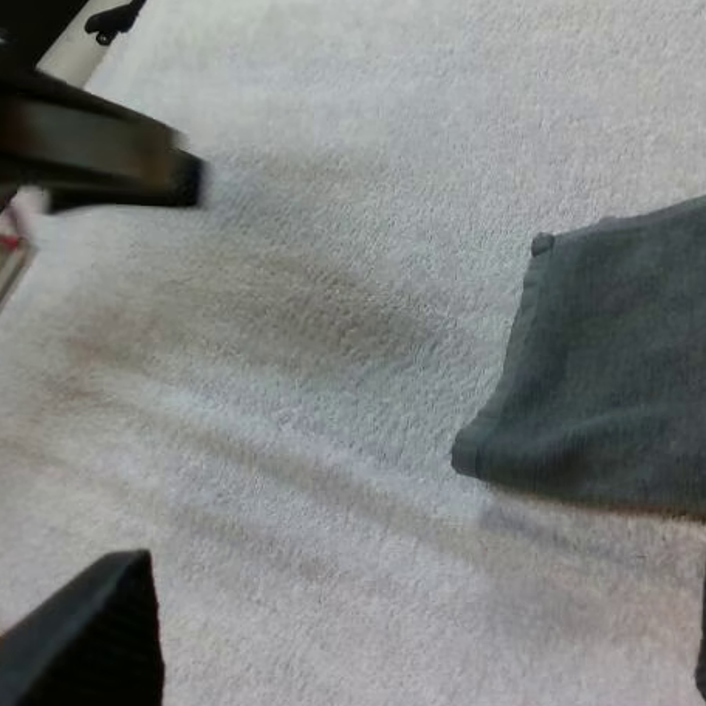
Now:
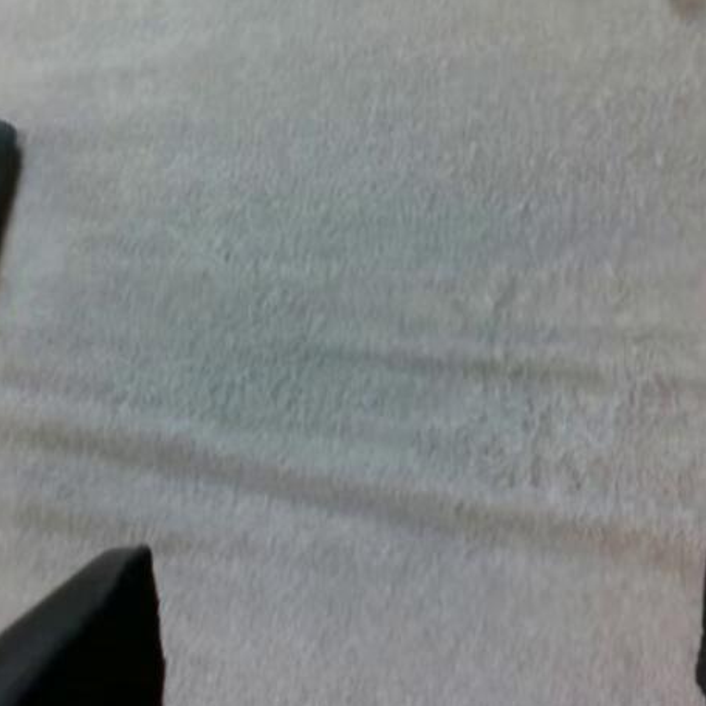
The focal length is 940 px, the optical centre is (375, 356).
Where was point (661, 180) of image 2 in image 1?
out of view
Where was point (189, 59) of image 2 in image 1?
[394, 103]
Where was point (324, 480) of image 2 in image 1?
[475, 534]
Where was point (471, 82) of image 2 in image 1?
[677, 161]
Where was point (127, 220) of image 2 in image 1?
[315, 249]
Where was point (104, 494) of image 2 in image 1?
[259, 508]
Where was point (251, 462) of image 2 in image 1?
[405, 502]
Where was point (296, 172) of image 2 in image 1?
[485, 226]
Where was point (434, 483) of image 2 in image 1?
[588, 558]
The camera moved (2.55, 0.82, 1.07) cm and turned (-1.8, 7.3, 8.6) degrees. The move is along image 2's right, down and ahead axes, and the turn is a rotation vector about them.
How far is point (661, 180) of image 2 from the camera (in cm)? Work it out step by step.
Same point in image 1: out of view, so can't triangulate
Estimated depth ≈ 42.9 cm
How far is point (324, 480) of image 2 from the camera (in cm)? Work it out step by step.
Same point in image 1: (475, 534)
Lens distortion: small
Without the rotation = (475, 534) rotated by (1.8, -7.3, -8.6) degrees = (378, 495)
Parallax in x = 378 − 324 = 54 px
Pixels from centre = 378 − 375 = 3 px
Depth = (focal length × move right − pixels from centre × move ahead) ÷ parallax = (940 × 2.55 − 3 × 1.07) ÷ 54 = (2397 − 3.21) ÷ 54 = 2393.79 ÷ 54 = 44.3 cm
